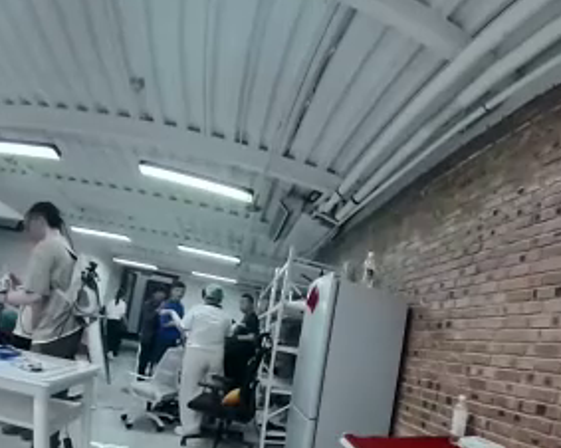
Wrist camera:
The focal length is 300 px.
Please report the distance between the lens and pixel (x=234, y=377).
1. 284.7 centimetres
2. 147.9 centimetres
1
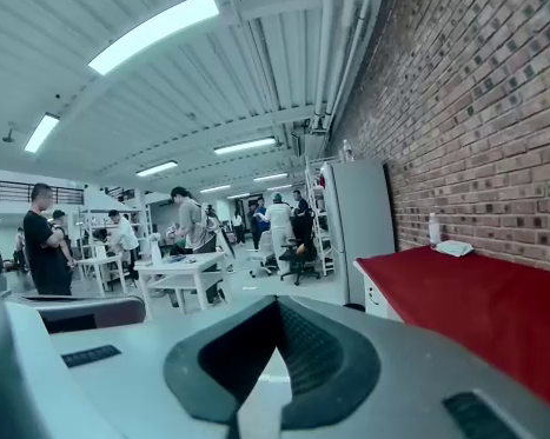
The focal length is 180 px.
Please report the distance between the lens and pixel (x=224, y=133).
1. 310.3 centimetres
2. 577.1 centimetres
1
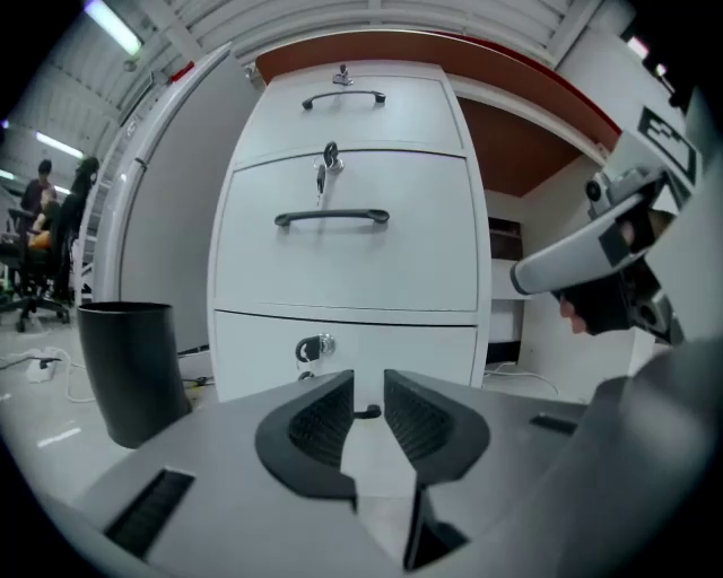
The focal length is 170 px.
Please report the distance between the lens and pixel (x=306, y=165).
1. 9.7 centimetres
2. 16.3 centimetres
2
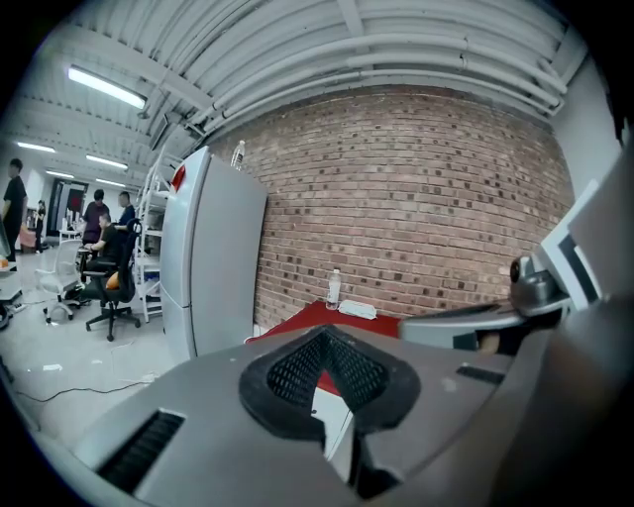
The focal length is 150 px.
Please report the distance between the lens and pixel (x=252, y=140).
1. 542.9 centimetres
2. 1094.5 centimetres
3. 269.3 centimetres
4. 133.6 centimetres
4
